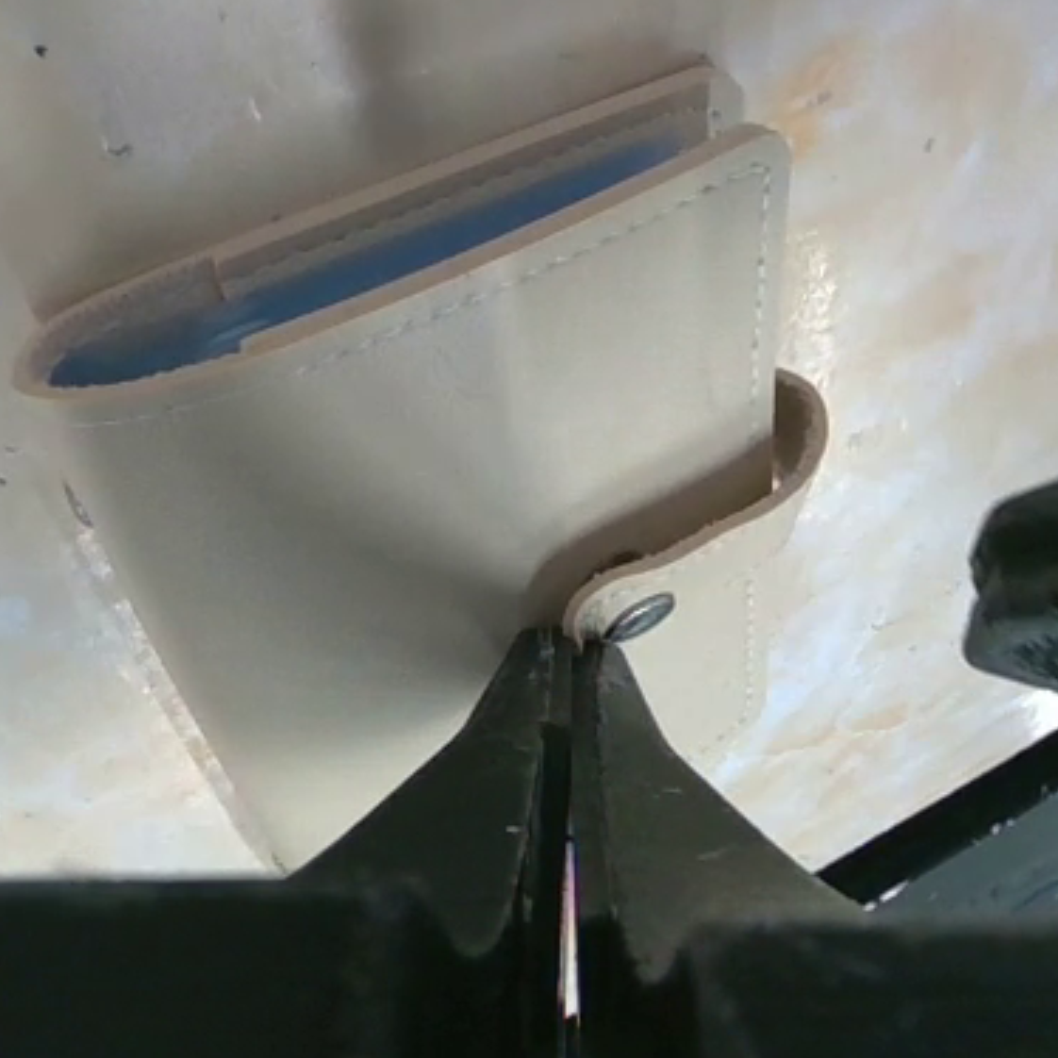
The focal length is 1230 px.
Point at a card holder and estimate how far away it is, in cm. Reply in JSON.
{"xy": [442, 431], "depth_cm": 11.7}
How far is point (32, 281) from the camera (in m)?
0.107
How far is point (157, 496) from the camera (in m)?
0.108
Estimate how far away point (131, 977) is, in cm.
3.2
